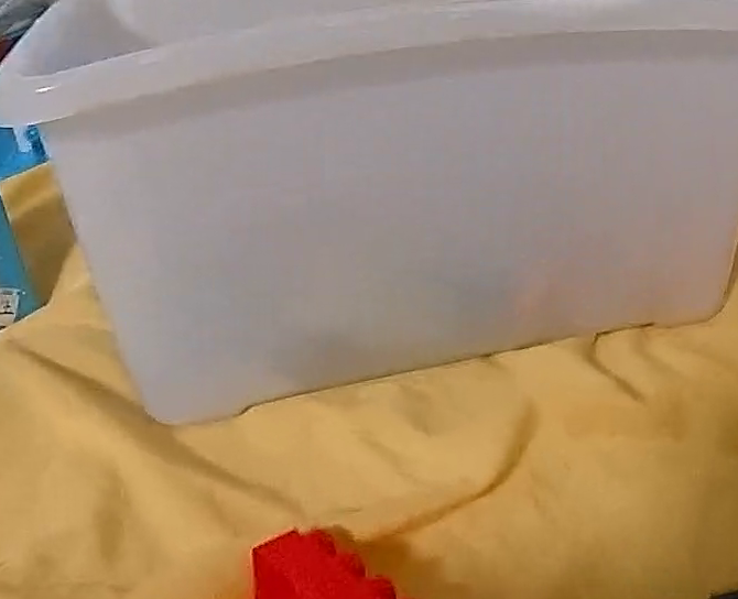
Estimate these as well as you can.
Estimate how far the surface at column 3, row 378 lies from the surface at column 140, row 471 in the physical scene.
9.7 cm
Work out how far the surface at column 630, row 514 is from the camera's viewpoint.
24.2 cm
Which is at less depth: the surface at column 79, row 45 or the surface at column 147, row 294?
the surface at column 147, row 294
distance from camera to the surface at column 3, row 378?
32.4 cm
